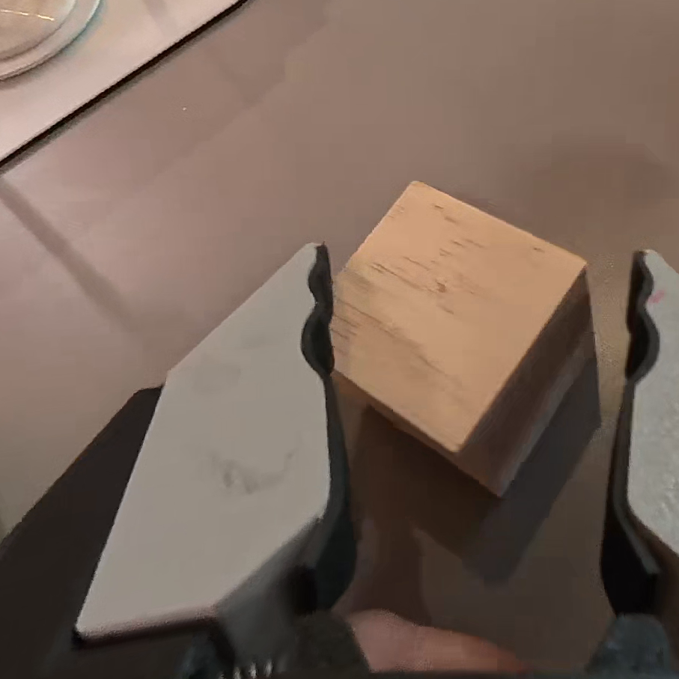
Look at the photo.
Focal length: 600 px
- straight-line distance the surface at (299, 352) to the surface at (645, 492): 2 inches.
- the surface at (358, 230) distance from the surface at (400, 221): 3 inches.
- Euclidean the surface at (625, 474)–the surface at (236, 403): 2 inches.
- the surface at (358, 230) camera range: 9 inches.
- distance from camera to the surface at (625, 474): 3 inches.
